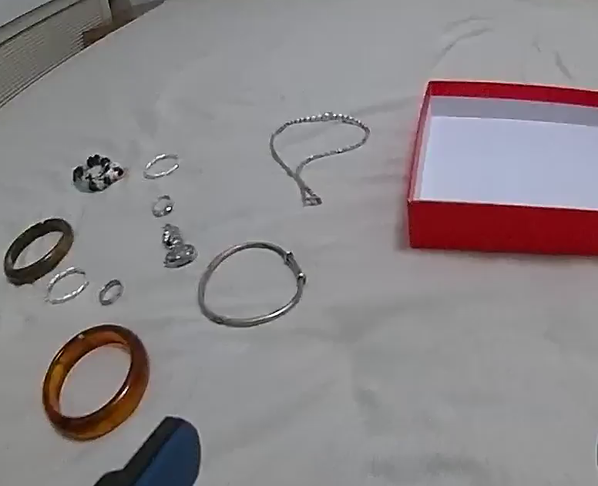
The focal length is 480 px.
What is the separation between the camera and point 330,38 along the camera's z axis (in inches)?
27.67

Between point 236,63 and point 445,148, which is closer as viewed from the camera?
point 445,148

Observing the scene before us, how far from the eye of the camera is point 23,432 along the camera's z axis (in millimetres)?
238

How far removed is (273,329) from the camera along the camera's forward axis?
26.7cm

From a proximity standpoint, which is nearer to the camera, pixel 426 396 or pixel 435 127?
pixel 426 396

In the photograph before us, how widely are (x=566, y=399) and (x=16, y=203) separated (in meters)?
0.540

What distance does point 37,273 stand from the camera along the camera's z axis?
0.351m

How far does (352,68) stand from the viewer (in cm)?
57.4

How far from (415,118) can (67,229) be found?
1.111 ft

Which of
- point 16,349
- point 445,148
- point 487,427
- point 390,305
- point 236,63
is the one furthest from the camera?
point 236,63

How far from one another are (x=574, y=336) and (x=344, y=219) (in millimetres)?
174

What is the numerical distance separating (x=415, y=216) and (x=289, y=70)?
393 mm

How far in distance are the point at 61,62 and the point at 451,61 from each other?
172.9 centimetres

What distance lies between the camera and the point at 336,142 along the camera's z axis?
42.3 centimetres

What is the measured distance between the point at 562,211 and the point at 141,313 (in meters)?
0.269

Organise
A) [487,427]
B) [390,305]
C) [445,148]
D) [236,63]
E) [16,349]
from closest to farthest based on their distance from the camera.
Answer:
[487,427] < [390,305] < [16,349] < [445,148] < [236,63]

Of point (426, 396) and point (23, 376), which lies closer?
point (426, 396)

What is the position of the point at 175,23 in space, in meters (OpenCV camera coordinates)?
(-0.327, -0.537, 1.058)

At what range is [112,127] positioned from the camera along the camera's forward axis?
56.0 cm

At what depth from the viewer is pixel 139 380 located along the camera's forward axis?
0.248 metres

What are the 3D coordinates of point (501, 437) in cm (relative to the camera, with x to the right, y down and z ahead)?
(9.0, 8.9, 18.9)

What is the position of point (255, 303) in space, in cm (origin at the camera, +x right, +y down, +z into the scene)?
(-2.7, 3.6, 28.5)

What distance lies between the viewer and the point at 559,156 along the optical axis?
35.3 cm
